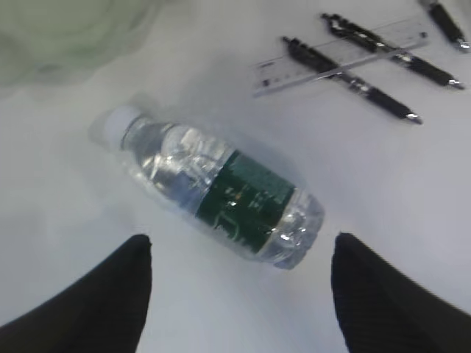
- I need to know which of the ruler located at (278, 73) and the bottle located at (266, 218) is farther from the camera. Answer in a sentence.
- Of the pair the ruler located at (278, 73) and the bottle located at (266, 218), the one farther out is the ruler.
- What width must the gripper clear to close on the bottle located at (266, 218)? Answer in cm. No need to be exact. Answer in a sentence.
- The bottle located at (266, 218) is roughly 6 centimeters across.
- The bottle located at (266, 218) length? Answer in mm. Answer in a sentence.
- In the real world, the longest dimension of the bottle located at (266, 218) is about 174 millimeters.
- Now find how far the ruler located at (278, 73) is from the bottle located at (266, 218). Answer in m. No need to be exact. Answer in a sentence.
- In the real scene, the bottle located at (266, 218) and the ruler located at (278, 73) are separated by 0.14 meters, point to point.
